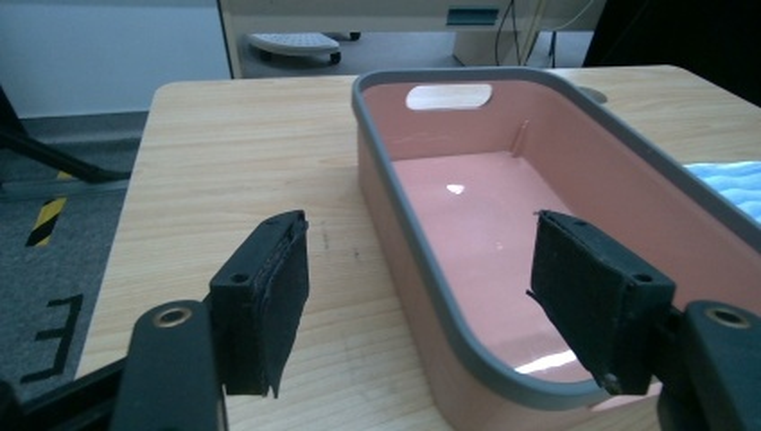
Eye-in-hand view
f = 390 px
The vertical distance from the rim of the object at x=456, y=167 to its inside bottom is 8.9 cm.
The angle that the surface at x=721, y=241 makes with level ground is 84 deg.
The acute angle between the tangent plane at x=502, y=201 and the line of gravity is 89 deg.
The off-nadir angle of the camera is 47 deg.
